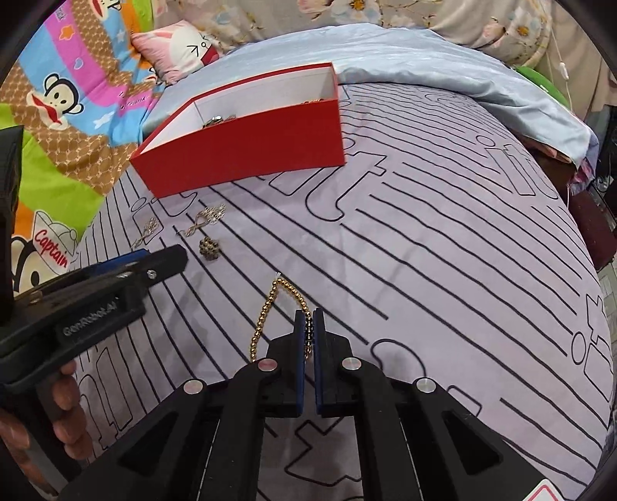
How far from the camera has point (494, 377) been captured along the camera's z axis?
0.316 feet

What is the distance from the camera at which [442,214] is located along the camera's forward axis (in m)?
0.16

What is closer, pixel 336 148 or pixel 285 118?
pixel 285 118

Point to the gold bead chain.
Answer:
[263,313]

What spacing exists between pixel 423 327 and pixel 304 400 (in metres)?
0.08

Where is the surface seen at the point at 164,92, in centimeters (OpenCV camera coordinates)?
(-51.1, -58.7, 56.9)

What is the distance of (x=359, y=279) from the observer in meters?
0.15

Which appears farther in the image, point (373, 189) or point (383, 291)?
point (373, 189)

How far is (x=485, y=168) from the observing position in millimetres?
177

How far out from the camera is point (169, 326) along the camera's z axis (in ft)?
0.51

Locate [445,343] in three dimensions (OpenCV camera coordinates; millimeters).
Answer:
(78, 48, 116)

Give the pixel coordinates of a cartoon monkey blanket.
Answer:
[69, 100]

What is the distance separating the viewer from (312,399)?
11.4cm

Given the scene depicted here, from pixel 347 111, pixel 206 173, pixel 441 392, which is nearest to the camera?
pixel 441 392

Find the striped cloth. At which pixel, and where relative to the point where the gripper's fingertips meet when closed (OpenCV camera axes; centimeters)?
[443,251], offset (9.1, -4.2, 1.7)

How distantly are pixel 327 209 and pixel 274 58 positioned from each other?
586mm

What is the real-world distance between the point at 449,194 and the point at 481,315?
0.10m

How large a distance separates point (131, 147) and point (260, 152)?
436mm

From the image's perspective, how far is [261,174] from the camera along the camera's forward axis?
0.22m

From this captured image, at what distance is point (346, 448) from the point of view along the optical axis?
0.10 meters
